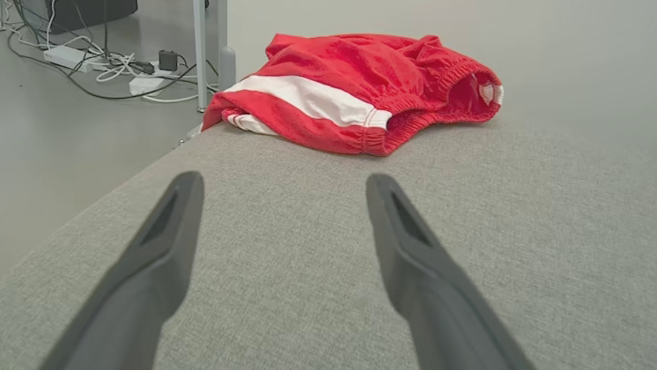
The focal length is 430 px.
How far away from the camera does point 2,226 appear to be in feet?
2.625

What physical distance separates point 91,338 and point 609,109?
840mm

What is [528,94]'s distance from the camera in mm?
767

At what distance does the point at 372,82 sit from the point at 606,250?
0.228 metres

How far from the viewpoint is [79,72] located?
1.464 m

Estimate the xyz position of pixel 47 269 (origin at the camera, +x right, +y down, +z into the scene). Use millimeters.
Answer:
(-181, 55, 266)

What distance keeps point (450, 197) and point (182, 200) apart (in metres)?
0.267

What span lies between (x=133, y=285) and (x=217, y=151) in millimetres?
318

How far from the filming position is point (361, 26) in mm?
841

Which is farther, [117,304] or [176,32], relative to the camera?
[176,32]

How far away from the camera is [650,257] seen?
28.8 cm

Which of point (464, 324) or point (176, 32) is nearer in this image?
point (464, 324)

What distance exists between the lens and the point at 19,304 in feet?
0.800

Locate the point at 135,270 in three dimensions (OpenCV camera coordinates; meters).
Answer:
(-0.033, 0.015, 0.073)

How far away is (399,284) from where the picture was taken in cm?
8.5

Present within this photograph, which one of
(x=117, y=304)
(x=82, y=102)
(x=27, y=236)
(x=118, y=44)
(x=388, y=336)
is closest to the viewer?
(x=117, y=304)

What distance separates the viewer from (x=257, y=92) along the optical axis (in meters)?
0.418

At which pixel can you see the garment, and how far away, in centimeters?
[353,92], 37.4 centimeters
